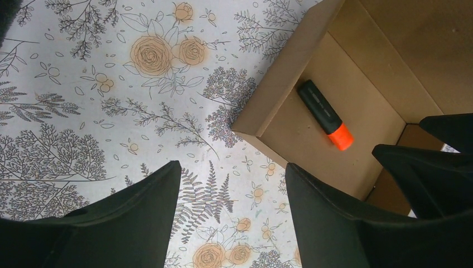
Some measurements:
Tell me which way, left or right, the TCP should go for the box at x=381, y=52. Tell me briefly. Should be right.
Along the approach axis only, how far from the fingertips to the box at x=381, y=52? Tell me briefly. 18.5 centimetres ahead.
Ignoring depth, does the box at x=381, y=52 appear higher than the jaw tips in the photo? Yes.
